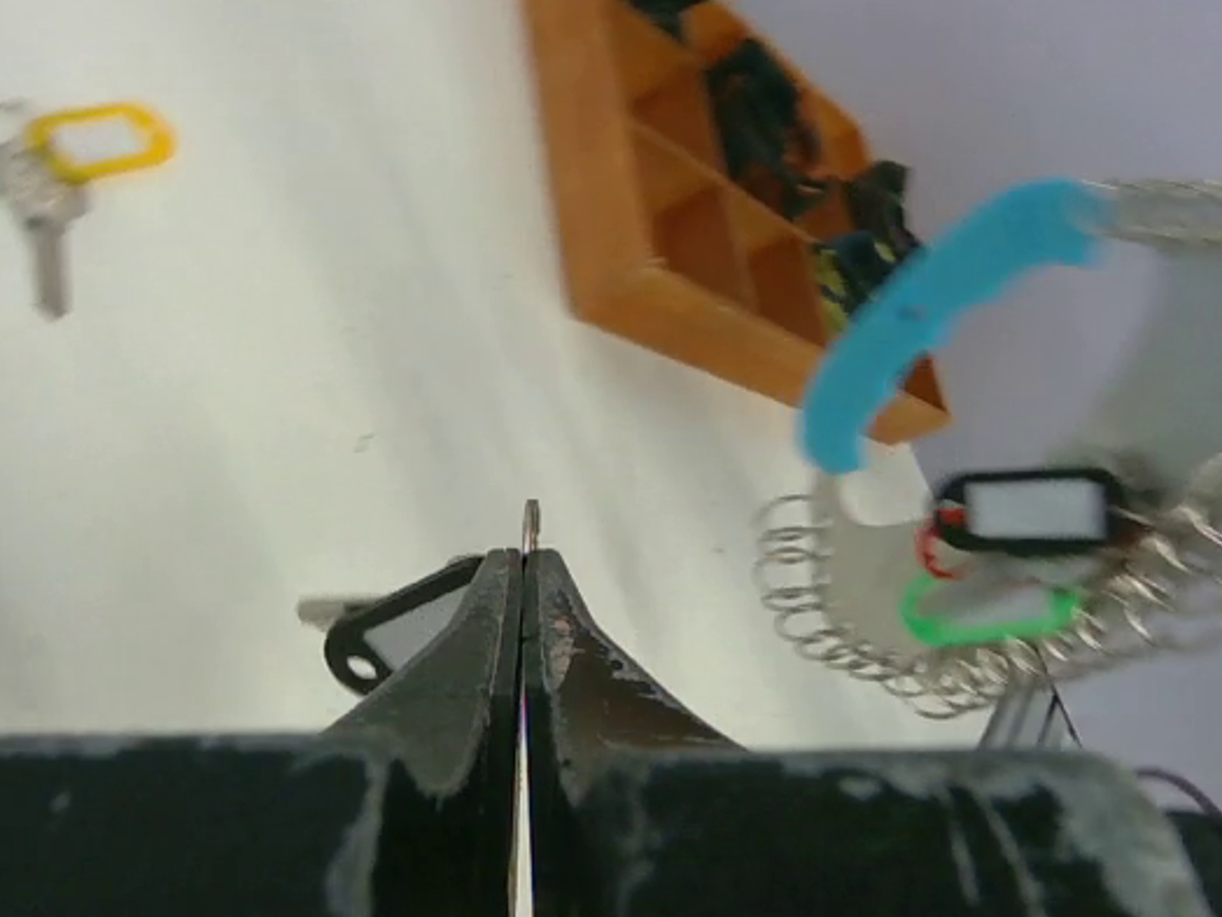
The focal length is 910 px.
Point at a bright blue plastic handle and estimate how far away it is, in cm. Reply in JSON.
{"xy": [1048, 220], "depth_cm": 25.1}
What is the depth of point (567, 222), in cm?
43.9
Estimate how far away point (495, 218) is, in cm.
41.2
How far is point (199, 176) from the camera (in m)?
0.301
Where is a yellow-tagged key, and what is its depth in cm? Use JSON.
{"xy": [89, 143], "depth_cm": 27.4}
